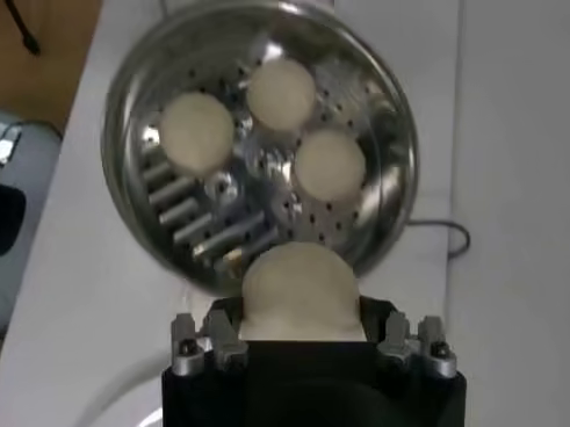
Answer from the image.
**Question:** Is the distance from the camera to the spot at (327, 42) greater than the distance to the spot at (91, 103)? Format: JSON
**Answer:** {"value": false}

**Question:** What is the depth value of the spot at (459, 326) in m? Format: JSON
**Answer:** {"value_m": 0.573}

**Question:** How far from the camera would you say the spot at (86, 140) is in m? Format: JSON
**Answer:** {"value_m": 0.519}

